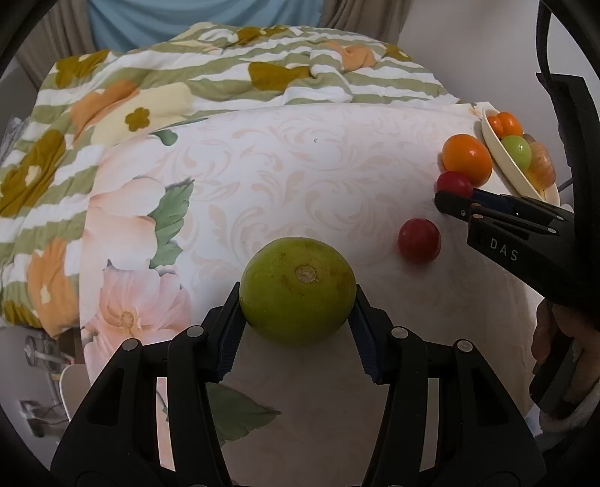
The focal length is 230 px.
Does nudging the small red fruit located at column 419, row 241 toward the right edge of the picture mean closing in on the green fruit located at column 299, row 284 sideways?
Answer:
No.
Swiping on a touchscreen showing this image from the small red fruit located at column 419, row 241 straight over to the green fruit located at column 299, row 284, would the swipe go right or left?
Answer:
Left.
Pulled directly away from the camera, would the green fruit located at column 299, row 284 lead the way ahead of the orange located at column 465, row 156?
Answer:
No.
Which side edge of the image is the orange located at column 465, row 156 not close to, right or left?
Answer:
Left.
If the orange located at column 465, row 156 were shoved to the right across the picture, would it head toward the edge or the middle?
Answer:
The edge.
